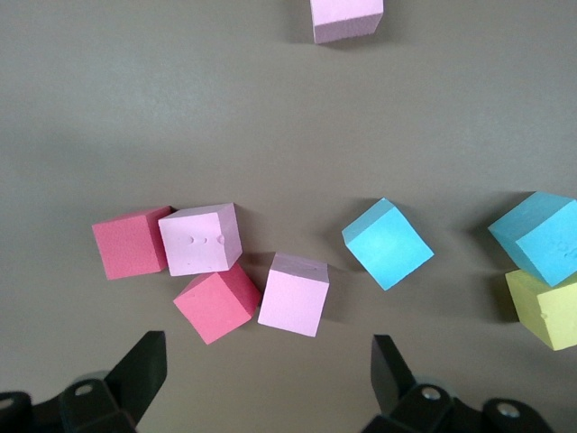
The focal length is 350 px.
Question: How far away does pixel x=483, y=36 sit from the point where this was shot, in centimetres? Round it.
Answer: 34 cm

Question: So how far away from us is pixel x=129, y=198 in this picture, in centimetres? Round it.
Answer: 41 cm

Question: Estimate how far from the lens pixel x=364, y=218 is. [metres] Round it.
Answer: 0.36 m

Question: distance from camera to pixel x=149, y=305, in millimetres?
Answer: 431 mm

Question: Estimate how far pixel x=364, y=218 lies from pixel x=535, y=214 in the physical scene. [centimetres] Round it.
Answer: 16 cm

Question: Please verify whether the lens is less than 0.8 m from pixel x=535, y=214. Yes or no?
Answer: yes

